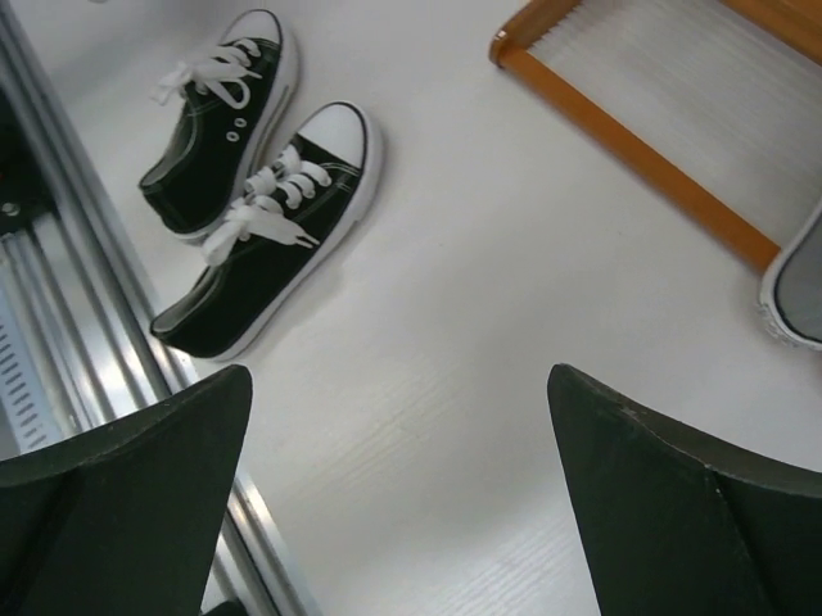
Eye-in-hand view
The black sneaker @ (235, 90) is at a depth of 418mm.
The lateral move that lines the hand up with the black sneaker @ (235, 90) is 142mm left.
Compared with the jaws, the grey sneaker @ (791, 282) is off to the right.
